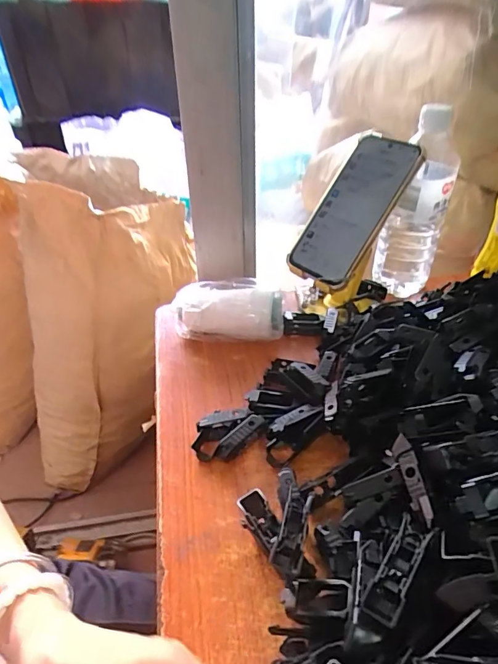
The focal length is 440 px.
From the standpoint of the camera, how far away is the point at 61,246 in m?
0.77

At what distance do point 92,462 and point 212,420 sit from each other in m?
0.69

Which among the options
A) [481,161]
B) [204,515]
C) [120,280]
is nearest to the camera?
[204,515]

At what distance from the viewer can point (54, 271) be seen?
808 mm

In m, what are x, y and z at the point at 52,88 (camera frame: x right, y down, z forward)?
(-0.542, -0.673, 1.206)

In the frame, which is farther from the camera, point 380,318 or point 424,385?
point 380,318

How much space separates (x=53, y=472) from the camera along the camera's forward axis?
0.98 metres

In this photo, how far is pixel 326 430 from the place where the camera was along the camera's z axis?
36.5 cm

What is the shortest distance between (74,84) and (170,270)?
0.77 m

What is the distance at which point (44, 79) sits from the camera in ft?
3.92

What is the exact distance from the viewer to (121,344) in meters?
0.78

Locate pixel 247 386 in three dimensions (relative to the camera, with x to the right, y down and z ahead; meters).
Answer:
(-0.002, 0.054, 0.435)

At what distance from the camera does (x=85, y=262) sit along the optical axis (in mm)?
753

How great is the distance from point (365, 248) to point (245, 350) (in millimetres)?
165

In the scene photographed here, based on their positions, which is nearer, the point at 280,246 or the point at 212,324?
the point at 212,324

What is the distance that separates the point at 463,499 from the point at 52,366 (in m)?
0.81

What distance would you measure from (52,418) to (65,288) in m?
0.30

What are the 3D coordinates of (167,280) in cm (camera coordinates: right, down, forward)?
(-14.4, -9.1, 77.3)

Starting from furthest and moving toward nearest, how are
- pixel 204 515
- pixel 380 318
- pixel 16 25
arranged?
pixel 16 25 → pixel 380 318 → pixel 204 515

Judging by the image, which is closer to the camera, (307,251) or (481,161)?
(307,251)

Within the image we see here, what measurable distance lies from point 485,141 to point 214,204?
0.39 m

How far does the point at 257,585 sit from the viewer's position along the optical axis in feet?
0.96

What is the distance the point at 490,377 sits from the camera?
311mm
